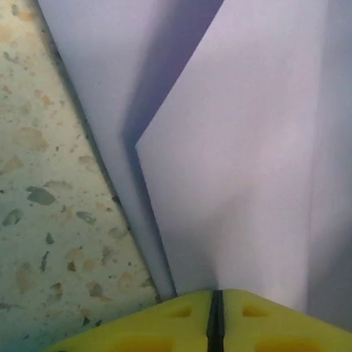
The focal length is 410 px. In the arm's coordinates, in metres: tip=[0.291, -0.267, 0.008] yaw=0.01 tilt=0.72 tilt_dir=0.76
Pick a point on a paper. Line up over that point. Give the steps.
Paper: at (273, 118)
Going straight down, the gripper lands at: (212, 308)
Gap right in the image ≈ 0.015 m
Gap up in the image ≈ 0.044 m
Image right, in the arm's axes = (cos(yaw), sin(yaw)) = (cos(0.01), sin(0.01)) = (1.000, 0.010)
Image up, in the arm's axes = (-sin(yaw), cos(yaw)) = (-0.010, 1.000)
Move = gap right * image right + gap up * image up = 0.015 * (1.000, 0.010) + 0.044 * (-0.010, 1.000) = (0.015, 0.044) m
New position = tip + move = (0.291, -0.267) + (0.015, 0.044) = (0.306, -0.223) m
Length of the move = sqrt(0.015^2 + 0.044^2) = 0.046 m
Already lined up (within 0.02 m)? 0.046 >= 0.02, so no
